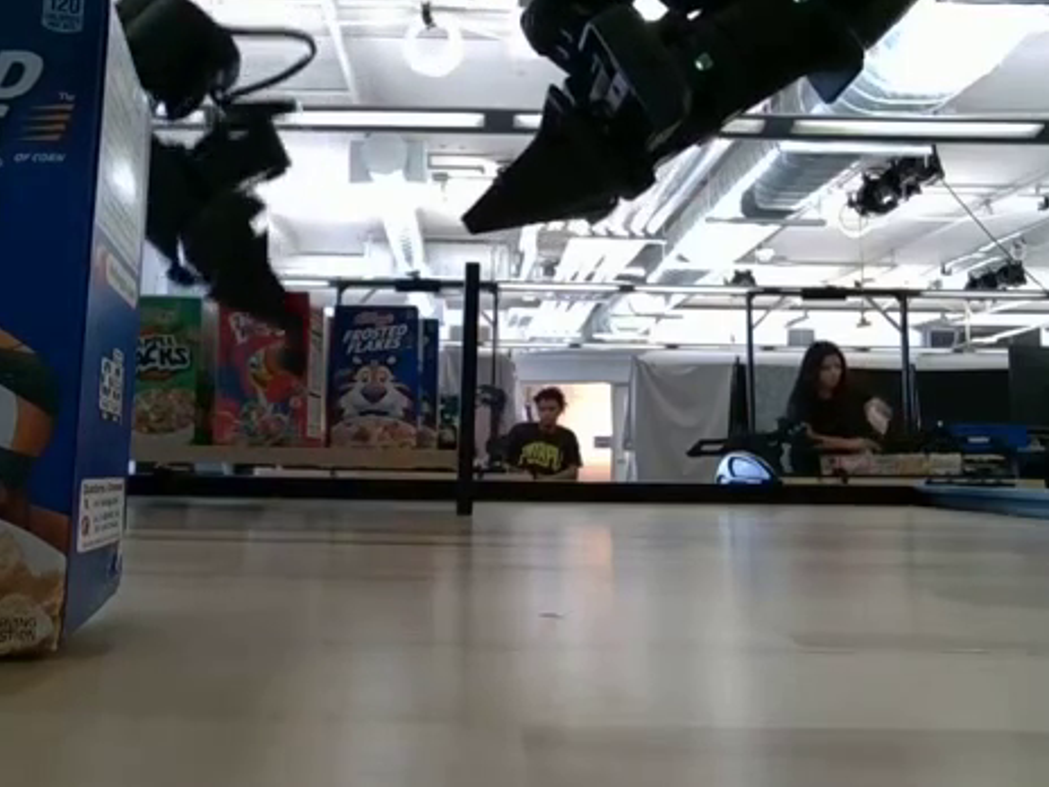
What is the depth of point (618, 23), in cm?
29.9
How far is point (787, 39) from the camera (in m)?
0.365
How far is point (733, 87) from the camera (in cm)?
36.9
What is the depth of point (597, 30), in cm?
29.9
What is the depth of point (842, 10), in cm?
38.7
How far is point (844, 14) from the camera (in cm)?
38.9
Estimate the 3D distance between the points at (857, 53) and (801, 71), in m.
0.026
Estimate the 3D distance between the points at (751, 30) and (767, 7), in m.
0.014
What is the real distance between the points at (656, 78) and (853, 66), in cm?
14.0
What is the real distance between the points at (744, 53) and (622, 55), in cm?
10.3
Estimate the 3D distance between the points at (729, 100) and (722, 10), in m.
0.046
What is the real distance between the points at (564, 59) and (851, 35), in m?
0.144
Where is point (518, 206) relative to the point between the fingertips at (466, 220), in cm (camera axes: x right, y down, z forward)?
2.7, -0.4, -1.3
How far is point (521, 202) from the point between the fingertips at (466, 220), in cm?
3.2
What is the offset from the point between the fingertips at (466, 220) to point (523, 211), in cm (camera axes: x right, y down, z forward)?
2.9, -0.2, -1.3
